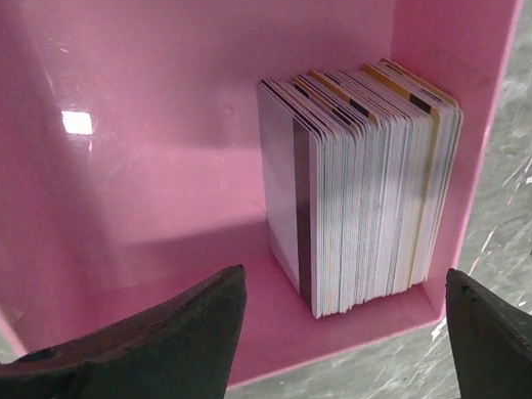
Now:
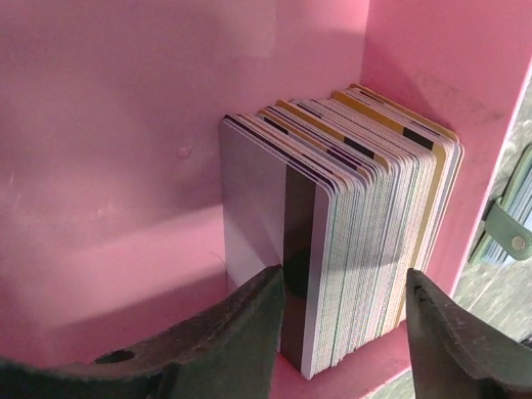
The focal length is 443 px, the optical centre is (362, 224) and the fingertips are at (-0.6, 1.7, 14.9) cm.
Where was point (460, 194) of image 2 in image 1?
[464, 158]
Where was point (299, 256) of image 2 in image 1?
[304, 201]
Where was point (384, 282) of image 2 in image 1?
[388, 238]
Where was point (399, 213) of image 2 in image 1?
[396, 166]
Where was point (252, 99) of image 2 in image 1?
[290, 69]
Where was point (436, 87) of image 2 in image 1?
[443, 57]
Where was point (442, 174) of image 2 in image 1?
[439, 135]
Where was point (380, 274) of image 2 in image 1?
[383, 228]
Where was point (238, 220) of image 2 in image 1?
[277, 175]
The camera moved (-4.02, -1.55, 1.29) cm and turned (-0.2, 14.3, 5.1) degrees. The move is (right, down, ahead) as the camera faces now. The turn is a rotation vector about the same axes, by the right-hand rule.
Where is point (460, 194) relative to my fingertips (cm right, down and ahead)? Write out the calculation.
Same point in image 1: (464, 158)
Lens distortion: small
With the camera's turn undone = (464, 158) rotated by (0.2, -14.3, -5.1) degrees = (346, 154)
Disparity in x = 346 - 460 = -114 px
Pixels from centre = 346 - 362 = -16 px
Depth = (focal length * move right - pixels from centre * move ahead) / disparity = (443 * (-4.02) - (-16) * 1.29) / (-114) = (-1780.86 - (-20.64)) / (-114) = -1760.22 / (-114) = 15.4 cm
Right of the camera = (x - centre x) * depth / focal length = (460 - 362) * 15.4 / 443 = 3.4 cm
Down from the camera = (y - centre y) * depth / focal length = (194 - 224) * 15.4 / 443 = -1.0 cm
From the fingertips = (right, down, depth) - fingertips = (3.4, -1.0, 15.4) - (-0.6, 1.7, 14.9) = (4.0, -2.7, 0.5) cm
Between the fingers? no
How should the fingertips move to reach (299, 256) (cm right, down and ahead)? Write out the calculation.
Same point in image 1: (304, 201)
Lens distortion: small
With the camera's turn undone = (304, 201) rotated by (0.2, -14.3, -5.1) degrees = (183, 209)
Disparity in x = 183 - 299 = -116 px
Pixels from centre = 183 - 362 = -179 px
Depth = (focal length * move right - pixels from centre * move ahead) / disparity = (443 * (-4.02) - (-179) * 1.29) / (-116) = (-1780.86 - (-230.91)) / (-116) = -1549.95 / (-116) = 13.4 cm
Right of the camera = (x - centre x) * depth / focal length = (299 - 362) * 13.4 / 443 = -1.9 cm
Down from the camera = (y - centre y) * depth / focal length = (256 - 224) * 13.4 / 443 = 1.0 cm
From the fingertips = (right, down, depth) - fingertips = (-1.9, 1.0, 13.4) - (-0.6, 1.7, 14.9) = (-1.3, -0.7, -1.5) cm
Between the fingers? maybe
